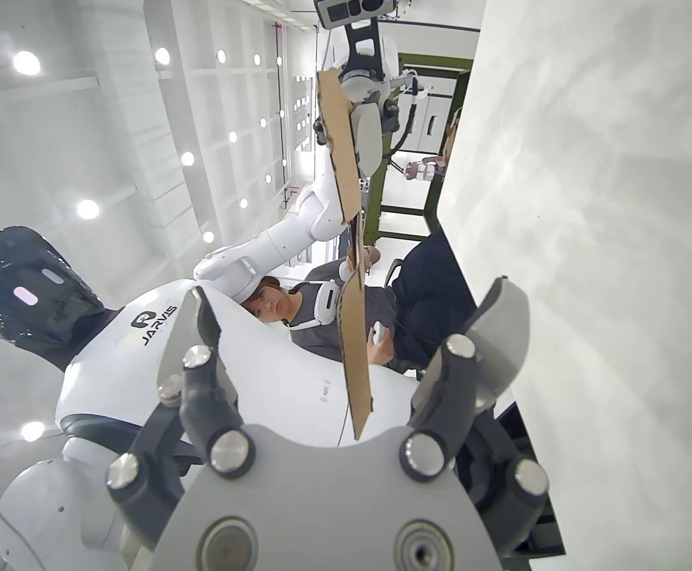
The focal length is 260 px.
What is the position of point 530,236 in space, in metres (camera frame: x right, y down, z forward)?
(0.239, -0.043, 0.305)

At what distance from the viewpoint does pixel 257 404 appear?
38.3 centimetres

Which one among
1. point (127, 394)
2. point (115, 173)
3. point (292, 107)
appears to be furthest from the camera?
point (292, 107)

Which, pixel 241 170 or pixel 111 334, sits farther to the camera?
pixel 241 170

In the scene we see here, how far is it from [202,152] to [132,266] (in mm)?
2553

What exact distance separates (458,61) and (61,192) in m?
4.953

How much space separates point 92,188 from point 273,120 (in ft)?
15.884

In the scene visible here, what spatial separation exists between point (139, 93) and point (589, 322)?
5721 millimetres

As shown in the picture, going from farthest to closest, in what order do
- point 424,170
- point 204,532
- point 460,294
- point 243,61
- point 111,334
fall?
1. point 243,61
2. point 424,170
3. point 460,294
4. point 111,334
5. point 204,532

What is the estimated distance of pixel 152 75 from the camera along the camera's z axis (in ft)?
12.964

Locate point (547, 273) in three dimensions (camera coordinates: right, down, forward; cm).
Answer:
(23.2, 0.2, 27.0)

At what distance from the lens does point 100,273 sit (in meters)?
3.878

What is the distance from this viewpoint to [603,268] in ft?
0.659

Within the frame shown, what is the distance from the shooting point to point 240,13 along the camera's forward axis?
17.023ft

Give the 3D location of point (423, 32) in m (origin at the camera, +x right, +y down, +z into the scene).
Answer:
(0.447, -1.234, 1.249)

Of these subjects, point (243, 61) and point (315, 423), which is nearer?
point (315, 423)

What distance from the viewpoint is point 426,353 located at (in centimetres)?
84.9

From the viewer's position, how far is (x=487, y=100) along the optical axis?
0.437 m

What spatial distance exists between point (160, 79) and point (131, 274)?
3.404 metres

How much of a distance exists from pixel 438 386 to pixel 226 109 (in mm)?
6881

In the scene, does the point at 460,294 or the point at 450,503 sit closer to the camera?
the point at 450,503

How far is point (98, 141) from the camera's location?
360.7 cm

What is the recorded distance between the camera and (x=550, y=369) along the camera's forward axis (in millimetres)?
251
